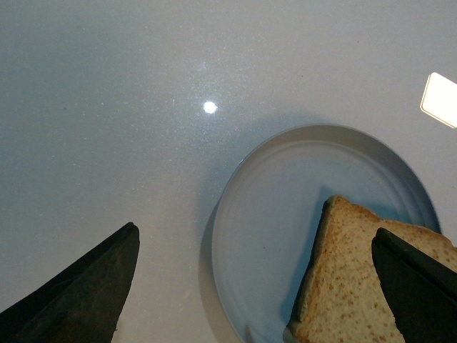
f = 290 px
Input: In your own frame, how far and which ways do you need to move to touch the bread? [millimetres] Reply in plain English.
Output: 71 mm right, 111 mm down and 49 mm forward, relative to the hand.
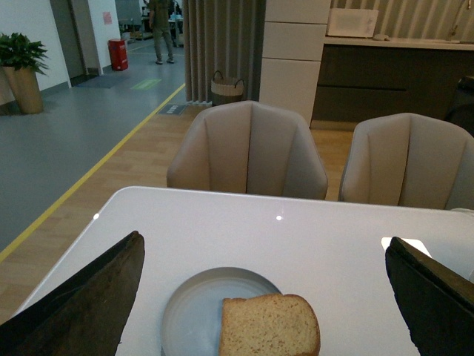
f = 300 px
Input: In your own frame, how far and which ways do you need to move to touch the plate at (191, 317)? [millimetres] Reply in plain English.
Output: 78 mm left, 335 mm down and 210 mm forward, relative to the hand.
